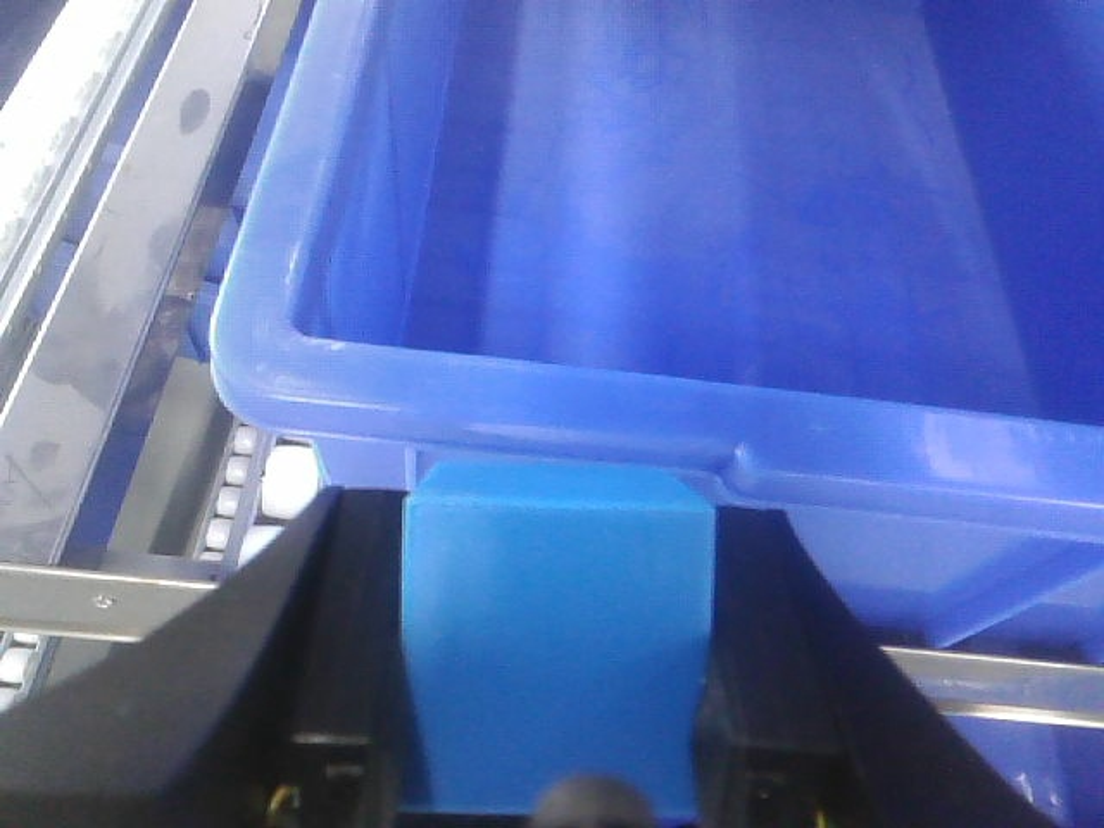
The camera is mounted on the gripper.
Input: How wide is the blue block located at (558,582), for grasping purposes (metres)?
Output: about 0.034 metres
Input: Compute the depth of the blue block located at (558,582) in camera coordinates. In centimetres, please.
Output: about 9.6 centimetres
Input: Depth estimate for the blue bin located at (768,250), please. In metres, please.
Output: about 0.451 metres
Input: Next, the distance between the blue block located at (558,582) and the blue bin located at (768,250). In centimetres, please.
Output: about 38.5 centimetres
